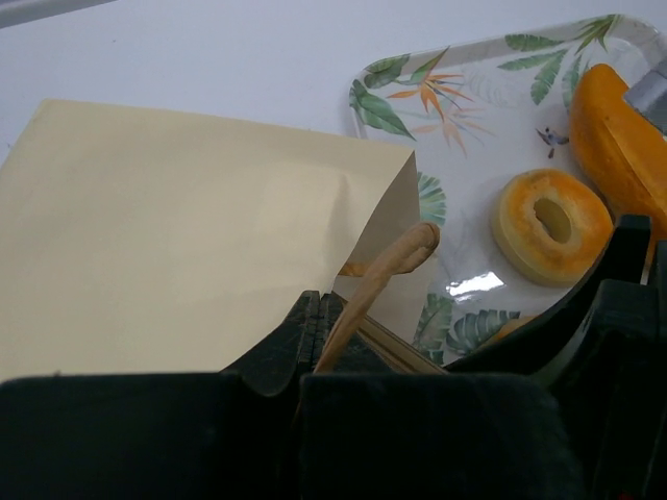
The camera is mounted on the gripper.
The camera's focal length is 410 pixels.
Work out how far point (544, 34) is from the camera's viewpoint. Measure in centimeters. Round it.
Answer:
39
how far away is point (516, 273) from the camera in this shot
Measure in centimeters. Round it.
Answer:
34
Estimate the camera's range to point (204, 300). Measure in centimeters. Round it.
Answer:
20
